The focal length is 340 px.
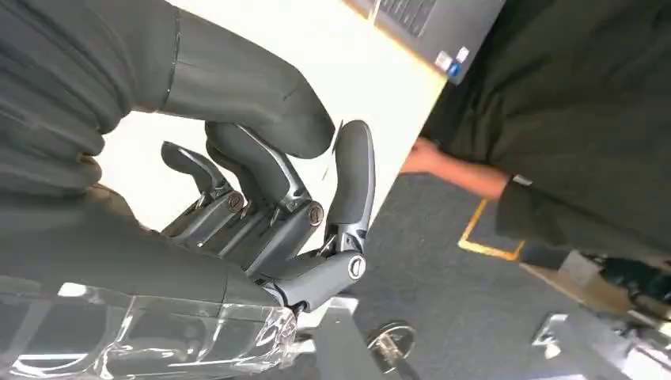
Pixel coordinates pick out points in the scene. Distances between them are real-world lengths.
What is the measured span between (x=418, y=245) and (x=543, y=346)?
2.25 metres

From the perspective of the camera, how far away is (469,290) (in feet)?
7.01

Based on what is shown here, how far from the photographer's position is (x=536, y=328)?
2865mm

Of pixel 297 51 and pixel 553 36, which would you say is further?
pixel 553 36

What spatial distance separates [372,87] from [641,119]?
38.1 cm

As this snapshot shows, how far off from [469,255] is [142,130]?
6.418ft

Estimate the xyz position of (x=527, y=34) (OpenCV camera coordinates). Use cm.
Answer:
(32.4, -27.0, 57.7)

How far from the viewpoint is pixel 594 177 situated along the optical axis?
54.0cm

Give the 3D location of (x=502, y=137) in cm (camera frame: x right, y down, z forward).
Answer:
(32.5, -10.9, 67.0)

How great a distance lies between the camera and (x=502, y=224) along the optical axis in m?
0.72

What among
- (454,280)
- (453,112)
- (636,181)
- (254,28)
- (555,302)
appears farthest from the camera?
(555,302)

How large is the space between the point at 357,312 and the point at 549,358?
259.4 centimetres

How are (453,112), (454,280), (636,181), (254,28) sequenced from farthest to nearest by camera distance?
1. (454,280)
2. (453,112)
3. (636,181)
4. (254,28)

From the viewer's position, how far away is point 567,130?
56.3 centimetres

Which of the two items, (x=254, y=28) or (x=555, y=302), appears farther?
(x=555, y=302)

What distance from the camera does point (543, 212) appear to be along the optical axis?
2.090ft

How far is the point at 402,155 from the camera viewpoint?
20.59 inches

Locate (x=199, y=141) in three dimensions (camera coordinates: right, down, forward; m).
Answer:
(-0.154, -0.058, 0.382)

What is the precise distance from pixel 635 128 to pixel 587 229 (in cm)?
17.8

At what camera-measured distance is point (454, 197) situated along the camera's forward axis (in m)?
1.73

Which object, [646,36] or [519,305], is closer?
[646,36]

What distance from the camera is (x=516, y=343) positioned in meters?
2.79

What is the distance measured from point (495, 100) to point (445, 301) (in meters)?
1.67
